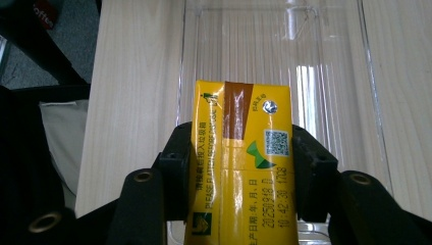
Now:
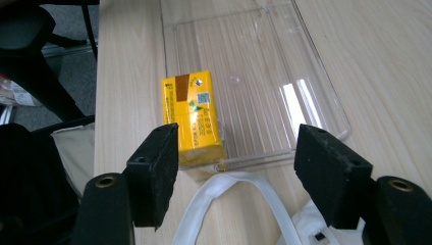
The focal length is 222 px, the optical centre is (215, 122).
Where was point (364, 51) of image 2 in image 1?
[422, 96]
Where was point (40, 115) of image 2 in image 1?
hidden
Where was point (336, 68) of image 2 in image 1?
[383, 112]
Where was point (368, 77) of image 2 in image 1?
[418, 131]
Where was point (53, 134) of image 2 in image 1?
[41, 106]
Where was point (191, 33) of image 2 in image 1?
[216, 25]
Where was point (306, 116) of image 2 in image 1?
hidden
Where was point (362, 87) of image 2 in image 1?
[407, 143]
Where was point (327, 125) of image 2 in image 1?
hidden
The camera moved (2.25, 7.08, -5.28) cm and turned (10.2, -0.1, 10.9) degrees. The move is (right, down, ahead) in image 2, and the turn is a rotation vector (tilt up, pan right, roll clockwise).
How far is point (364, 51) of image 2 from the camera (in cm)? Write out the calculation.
In image 1: (422, 96)
Lens distortion: small
Without the rotation = (422, 96) rotated by (-10.2, 0.1, -10.9) degrees = (414, 97)
Shift in x = 414 − 364 = 50 px
Pixels from centre = 414 − 215 = 199 px
Depth = (focal length × move right − pixels from centre × move ahead) / shift = (222 × 2.25 − 199 × (-5.28)) / 50 = (499.5 − (-1050.72)) / 50 = 1550.22 / 50 = 31.0 cm
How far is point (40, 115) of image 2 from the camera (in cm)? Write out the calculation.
In image 1: hidden, so can't triangulate
Estimated depth ≈ 105.4 cm
